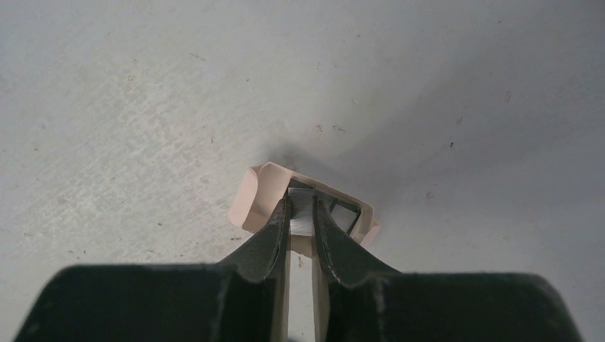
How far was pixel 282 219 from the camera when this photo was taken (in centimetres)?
11.4

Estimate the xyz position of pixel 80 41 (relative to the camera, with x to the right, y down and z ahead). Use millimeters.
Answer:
(-100, -58, 136)

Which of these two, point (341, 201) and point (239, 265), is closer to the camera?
point (239, 265)

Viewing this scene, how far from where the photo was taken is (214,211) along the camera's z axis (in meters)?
0.162

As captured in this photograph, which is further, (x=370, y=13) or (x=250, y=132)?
(x=250, y=132)

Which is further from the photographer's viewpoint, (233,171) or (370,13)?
(233,171)

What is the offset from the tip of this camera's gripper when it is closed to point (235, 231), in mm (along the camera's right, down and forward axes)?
(-36, 15, 16)

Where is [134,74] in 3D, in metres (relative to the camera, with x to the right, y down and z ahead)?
(-0.078, -0.044, 0.139)

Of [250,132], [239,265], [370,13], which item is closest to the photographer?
[239,265]

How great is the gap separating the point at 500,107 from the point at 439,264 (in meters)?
0.085

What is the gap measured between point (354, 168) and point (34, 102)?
0.519ft

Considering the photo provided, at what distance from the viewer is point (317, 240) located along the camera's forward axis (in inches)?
3.66

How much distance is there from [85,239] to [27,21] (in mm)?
112

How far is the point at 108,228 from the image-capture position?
0.560 ft

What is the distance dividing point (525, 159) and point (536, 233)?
4.2 cm

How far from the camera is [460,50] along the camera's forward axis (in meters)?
0.126

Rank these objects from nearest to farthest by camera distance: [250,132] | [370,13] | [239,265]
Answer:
1. [239,265]
2. [370,13]
3. [250,132]

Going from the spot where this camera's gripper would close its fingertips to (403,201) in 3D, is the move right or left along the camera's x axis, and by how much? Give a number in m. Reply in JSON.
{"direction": "right", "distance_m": 0.050}

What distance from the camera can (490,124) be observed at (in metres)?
0.136

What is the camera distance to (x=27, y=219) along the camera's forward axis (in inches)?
6.79

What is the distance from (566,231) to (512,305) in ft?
0.536

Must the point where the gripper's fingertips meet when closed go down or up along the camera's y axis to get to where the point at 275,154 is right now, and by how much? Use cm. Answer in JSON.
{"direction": "up", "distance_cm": 2.5}

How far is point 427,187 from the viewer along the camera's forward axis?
5.84 inches

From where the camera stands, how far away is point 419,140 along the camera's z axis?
141 millimetres

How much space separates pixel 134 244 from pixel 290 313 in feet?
0.511

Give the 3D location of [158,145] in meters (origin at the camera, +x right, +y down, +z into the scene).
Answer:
(-0.072, -0.013, 0.151)

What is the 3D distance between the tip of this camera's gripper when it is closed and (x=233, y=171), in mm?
38
